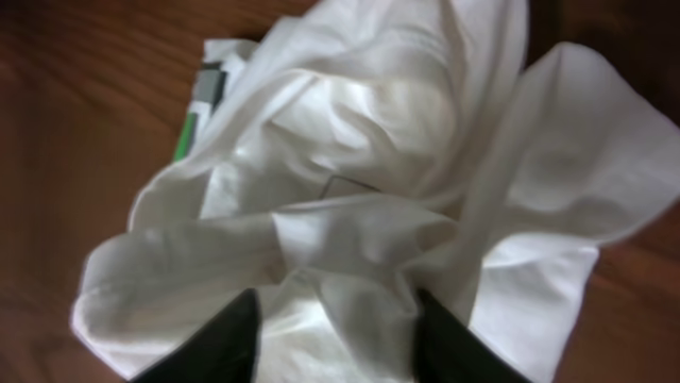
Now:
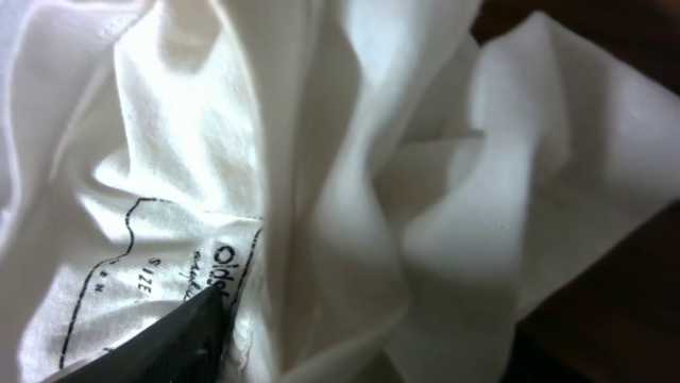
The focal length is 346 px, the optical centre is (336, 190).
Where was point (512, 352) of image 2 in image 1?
on the gripper
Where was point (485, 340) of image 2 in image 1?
on the gripper
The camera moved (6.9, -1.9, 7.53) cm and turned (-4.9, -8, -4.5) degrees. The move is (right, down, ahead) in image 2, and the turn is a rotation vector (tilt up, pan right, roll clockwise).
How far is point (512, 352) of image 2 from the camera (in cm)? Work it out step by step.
Same point in image 1: it moves with the camera, so can't triangulate
Depth by eye ~ 6.3 cm
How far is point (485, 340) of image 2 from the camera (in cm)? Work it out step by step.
Same point in image 1: it moves with the camera, so can't triangulate
Depth by eye ~ 7.3 cm
